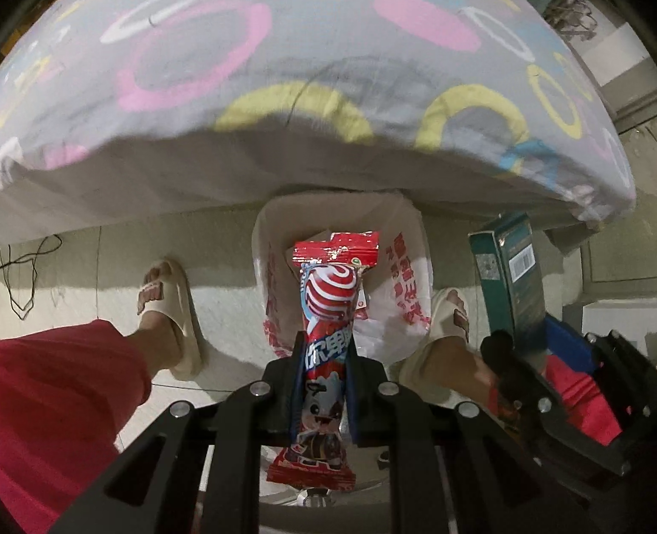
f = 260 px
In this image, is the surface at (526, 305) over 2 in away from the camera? Yes.
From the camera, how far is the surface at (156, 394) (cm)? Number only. 46.1
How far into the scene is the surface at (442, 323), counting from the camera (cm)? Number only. 49.7
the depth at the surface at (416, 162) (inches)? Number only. 7.5
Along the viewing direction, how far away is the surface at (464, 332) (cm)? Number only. 47.6
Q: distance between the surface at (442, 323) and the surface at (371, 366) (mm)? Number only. 469
